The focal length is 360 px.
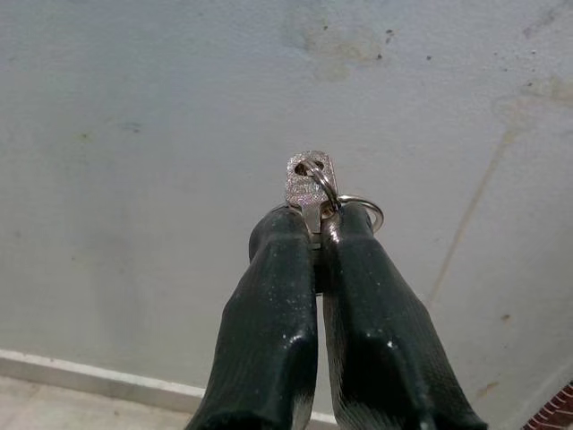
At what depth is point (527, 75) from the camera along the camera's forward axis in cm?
40.6

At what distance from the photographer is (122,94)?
1.557ft

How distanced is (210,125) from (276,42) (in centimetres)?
13.5

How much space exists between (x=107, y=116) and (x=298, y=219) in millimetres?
493

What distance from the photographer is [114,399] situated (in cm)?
84.8

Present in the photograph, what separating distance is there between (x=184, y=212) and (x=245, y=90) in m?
0.213

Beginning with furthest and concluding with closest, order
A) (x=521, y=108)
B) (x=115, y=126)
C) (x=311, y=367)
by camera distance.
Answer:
(x=115, y=126) > (x=521, y=108) > (x=311, y=367)

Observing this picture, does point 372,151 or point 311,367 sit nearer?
point 311,367

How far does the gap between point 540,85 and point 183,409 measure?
900 mm

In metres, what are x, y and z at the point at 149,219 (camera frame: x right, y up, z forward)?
(-0.219, -0.017, 0.572)

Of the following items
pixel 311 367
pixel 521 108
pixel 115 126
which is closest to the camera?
pixel 311 367

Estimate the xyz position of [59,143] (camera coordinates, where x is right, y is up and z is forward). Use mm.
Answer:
(-333, 95, 529)

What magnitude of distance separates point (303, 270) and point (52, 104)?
1.845 ft

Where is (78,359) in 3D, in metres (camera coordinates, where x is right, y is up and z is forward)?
(-0.470, -0.338, 0.812)

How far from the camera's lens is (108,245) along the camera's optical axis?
0.610m

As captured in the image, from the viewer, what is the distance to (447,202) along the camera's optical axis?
493 mm

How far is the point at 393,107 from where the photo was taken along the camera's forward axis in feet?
1.446

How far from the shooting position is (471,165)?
0.464 meters

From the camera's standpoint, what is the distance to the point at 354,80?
0.431 m

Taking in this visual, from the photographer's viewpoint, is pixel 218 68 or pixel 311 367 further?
pixel 218 68

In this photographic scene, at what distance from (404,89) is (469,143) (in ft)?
0.358

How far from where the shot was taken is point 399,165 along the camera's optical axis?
475 mm
